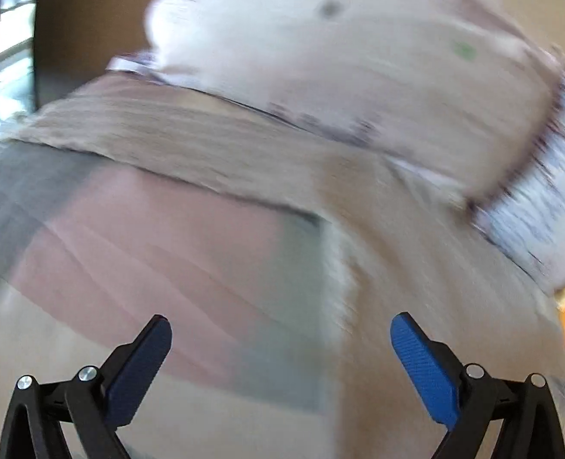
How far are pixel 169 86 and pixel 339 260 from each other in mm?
291

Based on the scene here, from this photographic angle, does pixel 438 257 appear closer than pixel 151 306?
No

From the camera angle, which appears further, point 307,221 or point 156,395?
point 307,221

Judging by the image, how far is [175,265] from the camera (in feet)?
0.523

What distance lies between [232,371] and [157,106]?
0.879ft

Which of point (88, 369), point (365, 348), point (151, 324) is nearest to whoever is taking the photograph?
point (88, 369)

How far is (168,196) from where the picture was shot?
0.190m

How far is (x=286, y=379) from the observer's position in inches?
5.48

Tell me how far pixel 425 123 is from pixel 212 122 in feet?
0.778

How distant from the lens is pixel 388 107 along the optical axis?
25.3cm

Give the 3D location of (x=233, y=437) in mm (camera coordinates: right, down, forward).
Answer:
(-27, 111, 108)

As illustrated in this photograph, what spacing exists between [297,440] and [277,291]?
99 millimetres

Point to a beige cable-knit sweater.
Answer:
[434,289]

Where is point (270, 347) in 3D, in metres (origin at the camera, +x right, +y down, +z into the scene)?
(-0.007, 0.071, 0.148)

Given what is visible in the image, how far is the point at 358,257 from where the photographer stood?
8.02 inches

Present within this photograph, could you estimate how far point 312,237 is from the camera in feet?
0.704

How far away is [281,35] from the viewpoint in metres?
0.216

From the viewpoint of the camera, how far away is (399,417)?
13.4 cm
